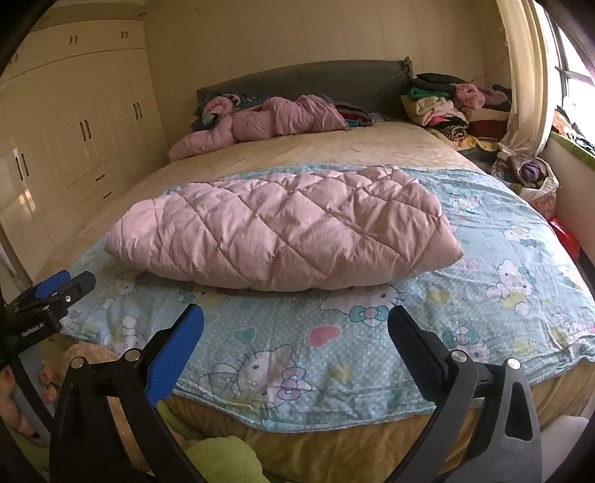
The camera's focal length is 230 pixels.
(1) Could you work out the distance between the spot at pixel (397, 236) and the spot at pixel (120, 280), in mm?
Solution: 511 mm
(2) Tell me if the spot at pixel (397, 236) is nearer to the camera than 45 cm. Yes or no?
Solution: Yes
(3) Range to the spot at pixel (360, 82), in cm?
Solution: 162.3 cm
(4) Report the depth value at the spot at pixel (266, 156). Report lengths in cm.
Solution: 101.9 cm
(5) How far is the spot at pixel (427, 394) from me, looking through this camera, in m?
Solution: 0.061 m
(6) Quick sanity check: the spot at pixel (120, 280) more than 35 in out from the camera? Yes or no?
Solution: No
